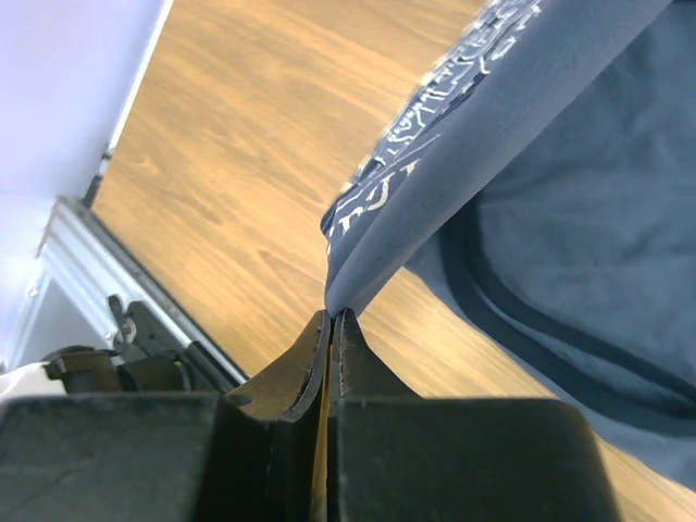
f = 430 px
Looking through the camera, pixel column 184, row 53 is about 44 centimetres away.
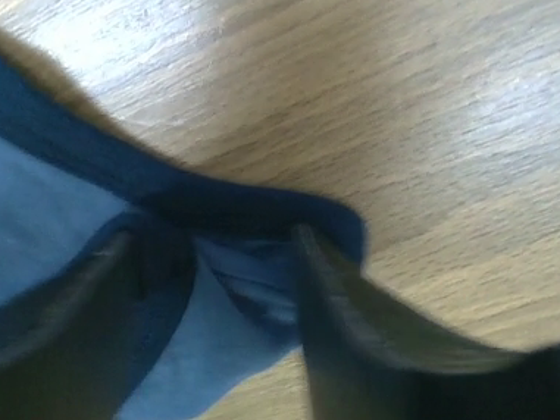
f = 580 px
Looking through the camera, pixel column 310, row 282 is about 12 centimetres away.
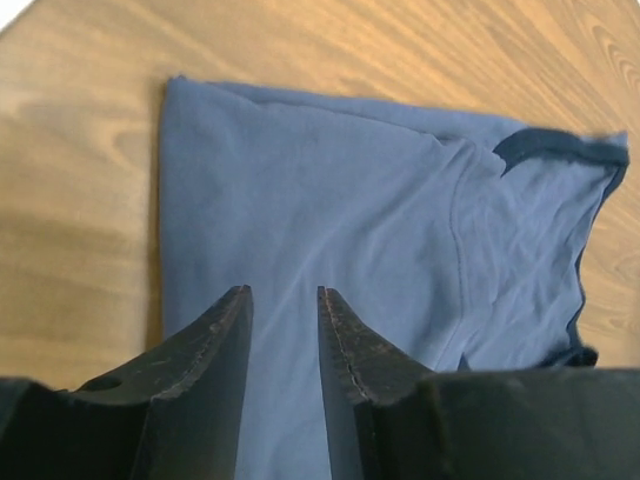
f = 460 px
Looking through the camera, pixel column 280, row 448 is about 27 centimetres away.
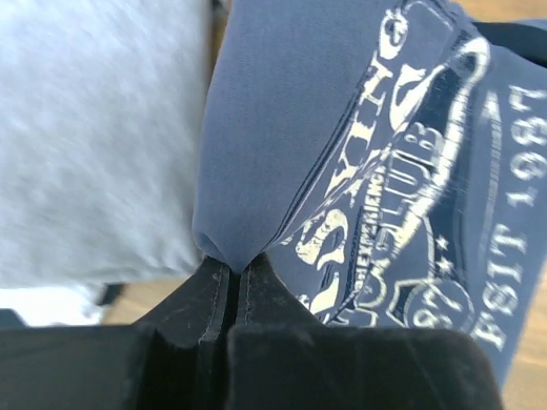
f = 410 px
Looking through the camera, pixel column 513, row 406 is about 3 centimetres away.
